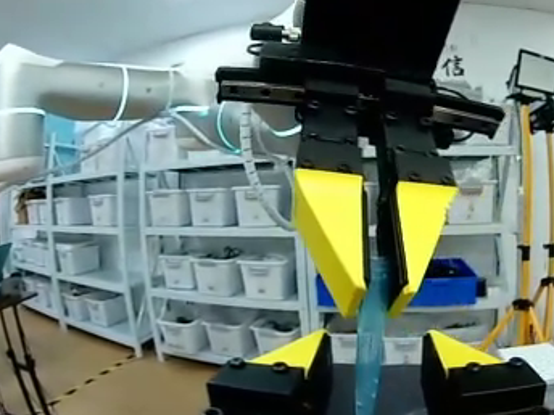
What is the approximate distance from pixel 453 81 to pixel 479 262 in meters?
1.292

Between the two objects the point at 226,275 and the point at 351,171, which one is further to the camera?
the point at 226,275

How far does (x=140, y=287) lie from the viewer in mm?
2600

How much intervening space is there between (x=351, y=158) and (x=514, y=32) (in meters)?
2.723

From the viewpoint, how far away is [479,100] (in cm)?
194.7

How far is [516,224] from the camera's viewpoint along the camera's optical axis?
144.2 centimetres

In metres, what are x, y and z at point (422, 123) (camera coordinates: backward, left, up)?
(-0.125, -0.058, 0.035)

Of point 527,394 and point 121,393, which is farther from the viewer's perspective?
point 121,393

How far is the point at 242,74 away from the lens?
0.143 meters

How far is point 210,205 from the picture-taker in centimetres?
209.2

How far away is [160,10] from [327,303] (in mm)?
2540

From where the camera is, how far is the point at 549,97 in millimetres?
1240

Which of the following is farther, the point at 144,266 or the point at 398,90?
the point at 144,266

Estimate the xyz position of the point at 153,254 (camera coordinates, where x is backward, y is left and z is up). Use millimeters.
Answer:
(-2596, 1009, -363)

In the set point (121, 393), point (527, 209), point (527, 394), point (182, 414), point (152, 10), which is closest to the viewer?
point (527, 394)

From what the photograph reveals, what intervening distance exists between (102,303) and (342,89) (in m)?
2.995

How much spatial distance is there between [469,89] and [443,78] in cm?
20.0

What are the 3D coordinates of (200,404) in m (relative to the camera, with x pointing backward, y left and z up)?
(-1.688, 0.514, -1.093)

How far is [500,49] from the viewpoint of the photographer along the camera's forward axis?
1.877 m

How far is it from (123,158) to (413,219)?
2.527 m

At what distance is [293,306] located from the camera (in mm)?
1863

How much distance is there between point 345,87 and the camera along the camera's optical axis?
13.3 centimetres

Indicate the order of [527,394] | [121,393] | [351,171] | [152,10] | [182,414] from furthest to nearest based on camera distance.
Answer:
[152,10] → [121,393] → [182,414] → [351,171] → [527,394]
